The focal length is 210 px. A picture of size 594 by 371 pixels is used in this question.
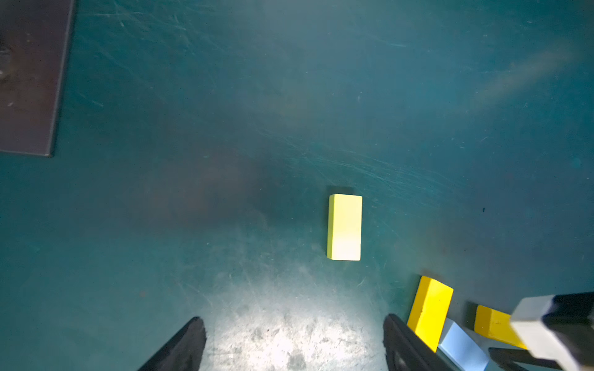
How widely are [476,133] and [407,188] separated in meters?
0.121

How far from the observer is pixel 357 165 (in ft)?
0.733

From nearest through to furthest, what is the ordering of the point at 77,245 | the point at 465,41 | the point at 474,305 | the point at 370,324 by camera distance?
1. the point at 77,245
2. the point at 370,324
3. the point at 474,305
4. the point at 465,41

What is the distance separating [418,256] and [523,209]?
0.164 m

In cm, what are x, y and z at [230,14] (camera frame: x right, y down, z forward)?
(-6.4, -17.3, 21.0)

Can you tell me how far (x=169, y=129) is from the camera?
0.626 feet

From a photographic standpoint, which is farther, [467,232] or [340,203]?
[467,232]

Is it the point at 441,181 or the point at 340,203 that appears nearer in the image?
the point at 340,203

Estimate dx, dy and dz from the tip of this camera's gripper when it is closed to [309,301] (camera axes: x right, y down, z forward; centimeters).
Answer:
(1.5, 4.4, 10.7)

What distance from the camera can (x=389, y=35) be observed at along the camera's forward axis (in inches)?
9.58

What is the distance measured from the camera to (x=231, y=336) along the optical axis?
7.39 inches

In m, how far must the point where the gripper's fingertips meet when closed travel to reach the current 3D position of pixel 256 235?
0.110

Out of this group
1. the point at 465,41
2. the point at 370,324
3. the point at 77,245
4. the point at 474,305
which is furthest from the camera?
the point at 465,41

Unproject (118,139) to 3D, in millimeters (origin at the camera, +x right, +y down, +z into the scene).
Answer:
(-154, -47, 182)

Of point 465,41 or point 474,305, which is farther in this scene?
point 465,41

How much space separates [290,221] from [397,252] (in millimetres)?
121

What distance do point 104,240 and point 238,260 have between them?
0.365 feet

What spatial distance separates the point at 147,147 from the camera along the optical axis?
7.34 inches

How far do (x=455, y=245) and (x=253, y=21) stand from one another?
1.044 feet

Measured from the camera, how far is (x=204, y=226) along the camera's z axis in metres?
0.190

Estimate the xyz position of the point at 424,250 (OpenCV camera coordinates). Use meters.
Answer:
(0.146, 0.055, 0.232)

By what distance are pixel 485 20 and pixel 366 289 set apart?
14.07 inches

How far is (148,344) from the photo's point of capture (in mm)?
175

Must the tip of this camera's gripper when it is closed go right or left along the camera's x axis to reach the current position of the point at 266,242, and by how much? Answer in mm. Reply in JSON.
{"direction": "left", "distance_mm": 26}

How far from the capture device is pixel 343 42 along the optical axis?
9.11 inches

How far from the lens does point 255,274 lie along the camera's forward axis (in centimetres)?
19.5

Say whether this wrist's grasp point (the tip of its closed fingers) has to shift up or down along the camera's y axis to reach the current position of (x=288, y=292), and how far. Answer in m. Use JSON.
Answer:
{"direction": "down", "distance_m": 0.035}
